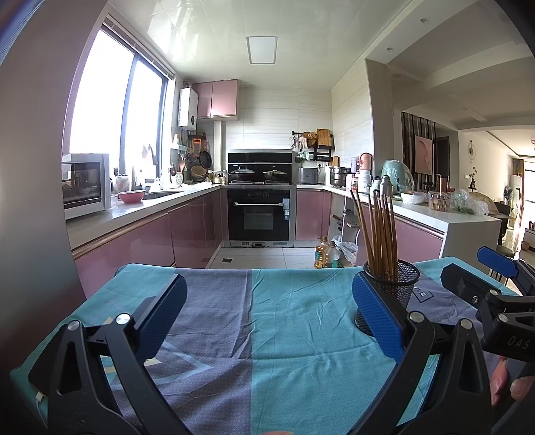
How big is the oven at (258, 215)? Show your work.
Physical size: about 84.5 cm
Edge pixels: (222, 215), (295, 216)
Size in pixels = sqrt((295 - 222)^2 + (216 - 215)^2) = 73 px
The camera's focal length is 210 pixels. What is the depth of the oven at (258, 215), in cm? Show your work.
Depth = focal length * physical size / size in pixels = 210 * 84.5 / 73 = 243.1 cm
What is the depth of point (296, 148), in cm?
271.7
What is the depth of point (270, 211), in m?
2.394
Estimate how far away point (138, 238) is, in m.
0.725
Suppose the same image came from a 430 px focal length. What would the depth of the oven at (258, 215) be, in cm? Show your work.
Depth = focal length * physical size / size in pixels = 430 * 84.5 / 73 = 497.7 cm
